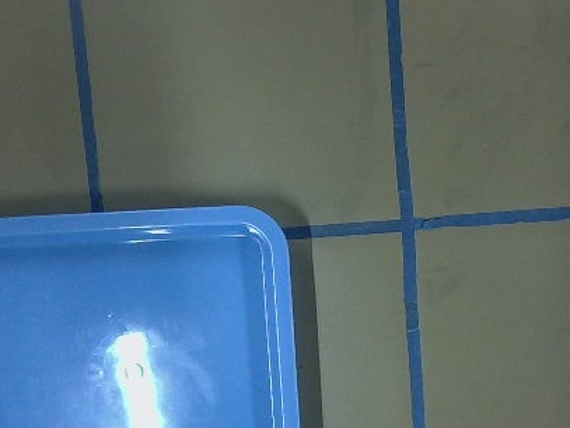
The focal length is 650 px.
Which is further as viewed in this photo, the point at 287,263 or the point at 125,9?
the point at 125,9

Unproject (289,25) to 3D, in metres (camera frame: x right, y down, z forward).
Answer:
(0.004, -0.143, 0.506)

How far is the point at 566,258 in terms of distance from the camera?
0.49 m

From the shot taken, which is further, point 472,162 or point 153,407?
point 153,407

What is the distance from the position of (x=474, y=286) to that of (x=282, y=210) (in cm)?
16.2

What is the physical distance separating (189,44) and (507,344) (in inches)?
13.43

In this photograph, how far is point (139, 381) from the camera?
54.1cm

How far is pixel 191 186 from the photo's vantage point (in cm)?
52.6

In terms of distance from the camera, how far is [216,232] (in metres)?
0.52

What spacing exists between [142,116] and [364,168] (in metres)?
0.18

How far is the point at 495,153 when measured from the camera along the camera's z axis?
490mm

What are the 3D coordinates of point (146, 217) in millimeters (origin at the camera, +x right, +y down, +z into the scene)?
(-103, 3, 498)

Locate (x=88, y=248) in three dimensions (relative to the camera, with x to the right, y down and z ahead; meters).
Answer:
(-0.157, 0.028, 0.540)

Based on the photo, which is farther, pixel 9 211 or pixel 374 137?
pixel 9 211

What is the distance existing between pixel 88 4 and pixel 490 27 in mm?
307

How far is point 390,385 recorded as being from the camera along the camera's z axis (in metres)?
0.51

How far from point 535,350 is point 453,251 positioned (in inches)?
4.07

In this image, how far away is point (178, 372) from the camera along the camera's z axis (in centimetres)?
53.6

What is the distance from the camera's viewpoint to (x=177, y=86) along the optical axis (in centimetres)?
52.2

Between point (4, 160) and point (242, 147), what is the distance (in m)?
0.19

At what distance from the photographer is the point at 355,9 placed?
0.50 m
